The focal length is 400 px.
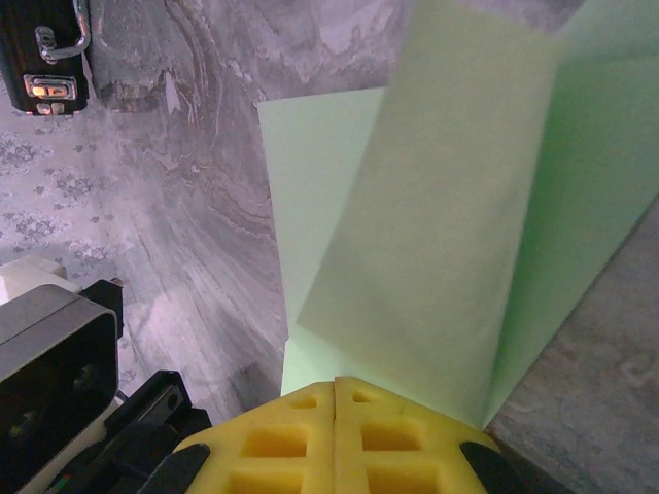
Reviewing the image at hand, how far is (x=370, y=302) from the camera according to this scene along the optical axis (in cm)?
8.2

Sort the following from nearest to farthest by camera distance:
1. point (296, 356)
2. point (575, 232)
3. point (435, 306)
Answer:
point (575, 232)
point (435, 306)
point (296, 356)

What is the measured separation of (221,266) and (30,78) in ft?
1.10

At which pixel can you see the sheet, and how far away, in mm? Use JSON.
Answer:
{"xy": [443, 226], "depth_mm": 63}

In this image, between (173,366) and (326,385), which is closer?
(326,385)

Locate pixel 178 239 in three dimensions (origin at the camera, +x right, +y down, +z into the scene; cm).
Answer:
(-8.6, -0.5, 22.8)

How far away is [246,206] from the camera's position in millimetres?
133

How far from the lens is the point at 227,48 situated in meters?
0.12

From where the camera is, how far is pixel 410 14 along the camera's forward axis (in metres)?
0.06

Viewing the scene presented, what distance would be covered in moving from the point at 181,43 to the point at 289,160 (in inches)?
3.56

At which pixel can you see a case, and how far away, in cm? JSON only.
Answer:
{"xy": [41, 51], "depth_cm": 33.6}

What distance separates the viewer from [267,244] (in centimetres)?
12.6

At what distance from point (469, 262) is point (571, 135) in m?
0.02

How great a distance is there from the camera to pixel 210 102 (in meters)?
0.14

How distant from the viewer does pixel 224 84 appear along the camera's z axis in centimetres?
12.7

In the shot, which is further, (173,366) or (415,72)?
(173,366)

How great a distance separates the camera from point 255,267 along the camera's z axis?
13.8cm

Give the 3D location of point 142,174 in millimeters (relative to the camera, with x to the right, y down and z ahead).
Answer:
(-132, -51, 280)

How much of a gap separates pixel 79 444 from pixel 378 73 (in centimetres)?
16.3
